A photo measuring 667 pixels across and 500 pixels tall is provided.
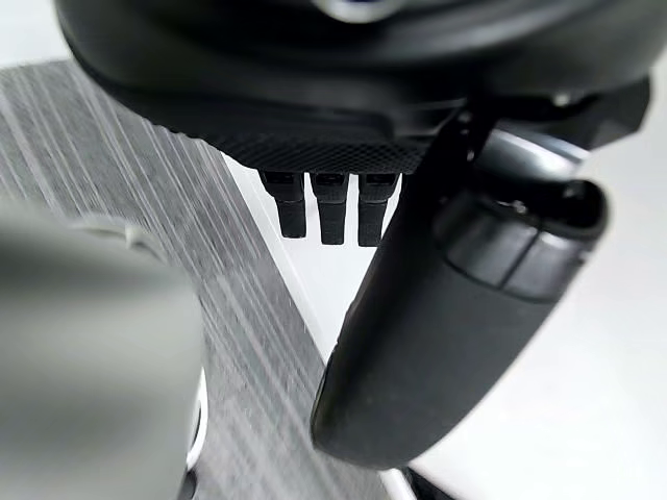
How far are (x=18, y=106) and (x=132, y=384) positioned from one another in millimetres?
643

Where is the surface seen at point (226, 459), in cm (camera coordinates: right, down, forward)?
(-21.7, 34.1, 54.7)

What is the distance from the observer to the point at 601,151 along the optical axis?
19.5 centimetres

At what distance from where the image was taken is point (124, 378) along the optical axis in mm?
104

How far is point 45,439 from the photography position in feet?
0.236

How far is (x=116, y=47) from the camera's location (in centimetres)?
4.2

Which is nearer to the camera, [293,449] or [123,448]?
[123,448]

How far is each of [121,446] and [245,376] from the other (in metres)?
0.480

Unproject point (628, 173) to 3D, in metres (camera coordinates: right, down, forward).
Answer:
(0.170, -0.057, 0.190)

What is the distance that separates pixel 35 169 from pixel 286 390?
55.0cm

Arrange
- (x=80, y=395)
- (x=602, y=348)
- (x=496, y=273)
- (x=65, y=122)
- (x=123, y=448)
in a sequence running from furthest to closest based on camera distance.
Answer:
1. (x=65, y=122)
2. (x=602, y=348)
3. (x=123, y=448)
4. (x=80, y=395)
5. (x=496, y=273)

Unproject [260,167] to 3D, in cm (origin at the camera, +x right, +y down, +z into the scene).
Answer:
(-2.4, -2.6, 8.3)

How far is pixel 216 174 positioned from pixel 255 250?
0.161 m

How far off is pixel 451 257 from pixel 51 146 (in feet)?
2.253

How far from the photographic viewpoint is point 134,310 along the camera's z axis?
149mm

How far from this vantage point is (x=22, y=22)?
40.6 cm

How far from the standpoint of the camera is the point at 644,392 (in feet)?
0.717

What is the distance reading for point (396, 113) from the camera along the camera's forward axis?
0.157 feet

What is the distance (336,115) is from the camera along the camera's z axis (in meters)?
0.049

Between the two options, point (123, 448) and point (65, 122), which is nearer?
point (123, 448)

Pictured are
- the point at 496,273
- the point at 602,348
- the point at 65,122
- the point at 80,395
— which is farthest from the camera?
the point at 65,122

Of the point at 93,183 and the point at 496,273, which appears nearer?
the point at 496,273
